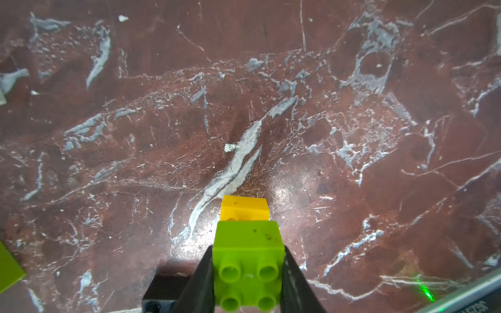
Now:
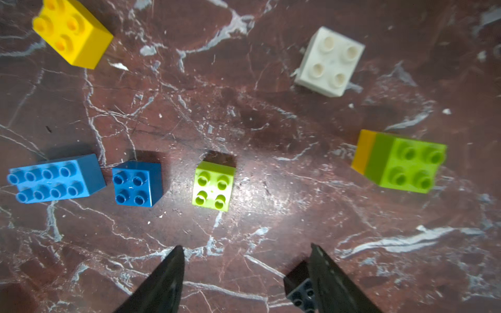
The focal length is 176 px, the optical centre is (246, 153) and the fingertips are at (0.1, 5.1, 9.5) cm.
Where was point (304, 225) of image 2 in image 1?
[117, 241]
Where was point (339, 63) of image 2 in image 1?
out of view
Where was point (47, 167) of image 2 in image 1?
out of view
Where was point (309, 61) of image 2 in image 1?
out of view
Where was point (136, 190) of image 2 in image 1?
out of view
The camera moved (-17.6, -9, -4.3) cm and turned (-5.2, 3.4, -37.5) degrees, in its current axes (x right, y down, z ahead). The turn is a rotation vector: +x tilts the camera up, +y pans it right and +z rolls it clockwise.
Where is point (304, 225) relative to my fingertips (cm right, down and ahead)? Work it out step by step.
In image 1: (117, 241)
Lens distortion: small
Corrected for the turn = (117, 241) rotated by (5.2, -3.4, 37.5) degrees = (80, 125)
Shift in x = 80 - 304 = -224 px
Pixels from centre = 80 - 246 = -166 px
Depth = (focal length * move right - pixels from centre * move ahead) / shift = (176 * (-17.6) - (-166) * (-4.3)) / (-224) = (-3097.6 - 713.8) / (-224) = -3811.4 / (-224) = 17.0 cm
Right of the camera ~ 5.6 cm
Down from the camera ~ 6.5 cm
From the fingertips = (right, down, depth) - fingertips = (5.6, 6.5, 17.0) - (0.1, 5.1, 9.5) = (5.5, 1.4, 7.5) cm
Is that point where the fingertips would close? no
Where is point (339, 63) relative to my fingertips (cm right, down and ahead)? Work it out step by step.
In image 1: out of view, so can't triangulate
Estimated depth ~ 12.0 cm
Right of the camera ~ 6.3 cm
Down from the camera ~ -5.8 cm
From the fingertips = (right, down, depth) - fingertips = (6.3, -5.8, 12.0) - (0.1, 5.1, 9.5) = (6.2, -10.9, 2.5) cm
Is that point where the fingertips would close? no
